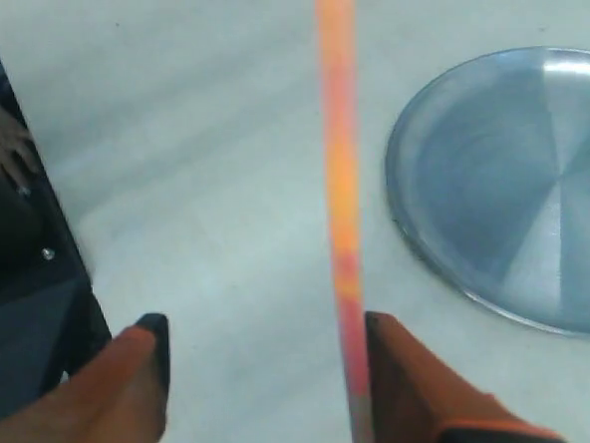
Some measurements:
[INFO] axial distance tip to the stick at pixel [340, 201]: 0.293 m
[INFO] lateral gap from the fingertips to the plate at pixel [511, 180]: 0.198 m right
[INFO] fingertip advance needed to reach the plate at pixel [511, 180]: 0.281 m
[INFO] lateral correction for the stick at pixel [340, 201]: Right
